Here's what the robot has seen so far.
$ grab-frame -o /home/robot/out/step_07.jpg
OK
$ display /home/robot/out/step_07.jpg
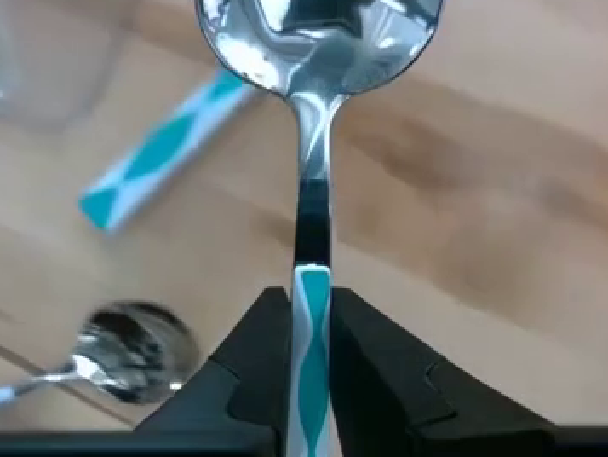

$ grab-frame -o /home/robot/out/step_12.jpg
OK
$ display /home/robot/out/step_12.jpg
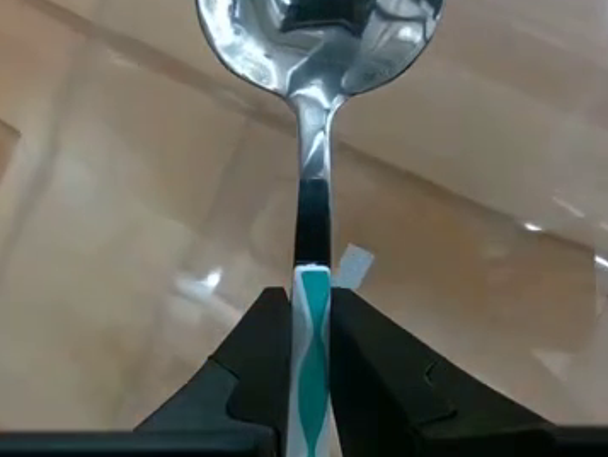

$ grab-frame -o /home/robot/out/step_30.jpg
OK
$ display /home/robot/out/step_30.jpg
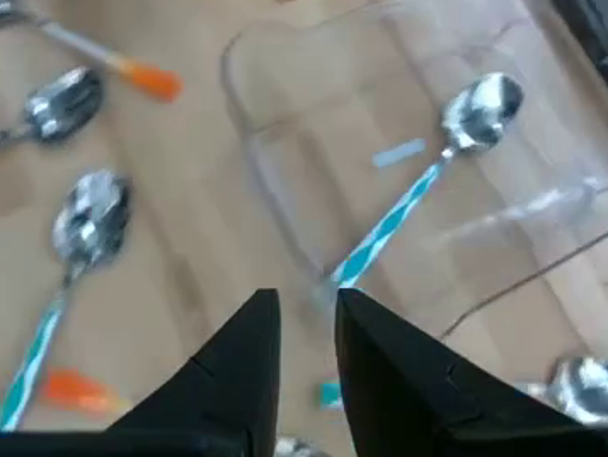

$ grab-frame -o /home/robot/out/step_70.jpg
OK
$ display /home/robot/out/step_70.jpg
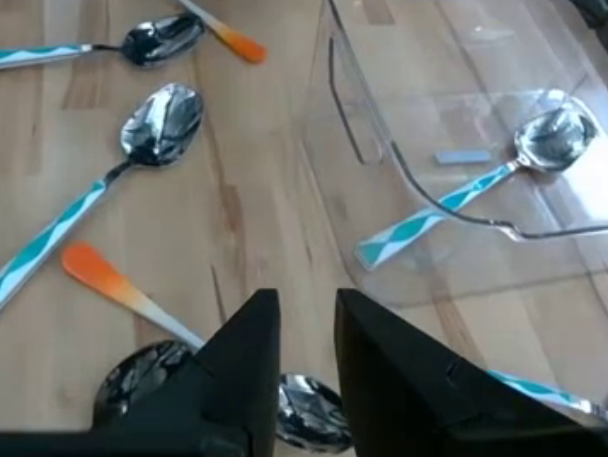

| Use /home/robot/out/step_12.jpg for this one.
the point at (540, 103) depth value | 17.2 cm |
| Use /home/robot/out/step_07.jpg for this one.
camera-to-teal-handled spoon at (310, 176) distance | 10.3 cm |
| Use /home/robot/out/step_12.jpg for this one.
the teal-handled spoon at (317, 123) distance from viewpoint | 10.3 cm |
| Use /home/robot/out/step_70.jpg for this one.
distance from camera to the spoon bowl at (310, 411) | 24.8 cm |
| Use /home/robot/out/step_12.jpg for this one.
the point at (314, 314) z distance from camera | 10.0 cm |
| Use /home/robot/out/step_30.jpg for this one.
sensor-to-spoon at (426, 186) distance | 36.1 cm |
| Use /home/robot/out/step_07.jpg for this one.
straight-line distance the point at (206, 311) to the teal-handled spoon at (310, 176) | 9.3 cm |
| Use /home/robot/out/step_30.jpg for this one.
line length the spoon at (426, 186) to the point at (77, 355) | 23.4 cm |
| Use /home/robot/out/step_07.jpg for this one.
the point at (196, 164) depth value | 17.9 cm |
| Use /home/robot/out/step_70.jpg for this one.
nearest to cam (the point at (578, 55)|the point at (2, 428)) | The point at (2, 428) |
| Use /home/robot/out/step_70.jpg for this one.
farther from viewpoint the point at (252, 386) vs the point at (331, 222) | The point at (331, 222) |
